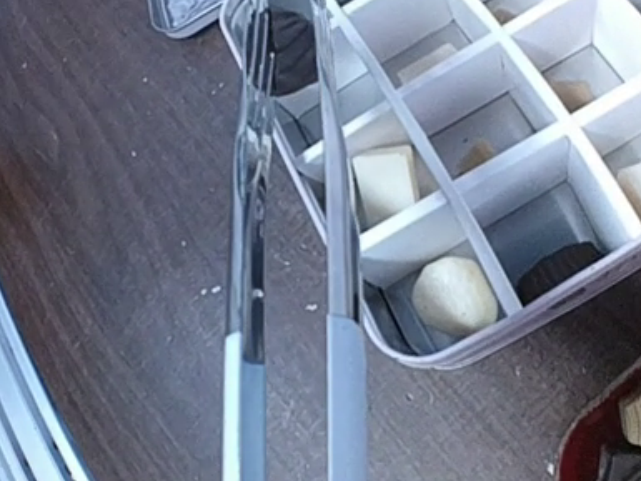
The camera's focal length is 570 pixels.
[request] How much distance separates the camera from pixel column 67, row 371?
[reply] 11.5 inches
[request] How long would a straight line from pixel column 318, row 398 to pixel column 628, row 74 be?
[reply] 7.2 inches
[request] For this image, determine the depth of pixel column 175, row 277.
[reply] 10.9 inches
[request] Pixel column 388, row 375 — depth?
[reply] 8.8 inches
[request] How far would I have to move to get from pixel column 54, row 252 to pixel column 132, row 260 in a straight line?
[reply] 2.6 inches
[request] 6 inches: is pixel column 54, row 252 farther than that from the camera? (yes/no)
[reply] Yes
